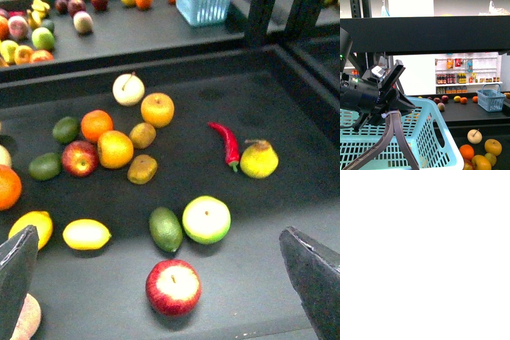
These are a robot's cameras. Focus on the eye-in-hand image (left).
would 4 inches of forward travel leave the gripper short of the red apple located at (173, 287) yes
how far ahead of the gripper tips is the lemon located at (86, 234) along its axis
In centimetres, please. 29.6 centimetres
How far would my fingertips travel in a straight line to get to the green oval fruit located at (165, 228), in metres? 0.400 metres
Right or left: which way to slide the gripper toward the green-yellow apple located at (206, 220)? right
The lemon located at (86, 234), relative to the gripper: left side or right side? left
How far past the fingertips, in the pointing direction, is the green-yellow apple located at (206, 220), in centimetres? 30.9 centimetres
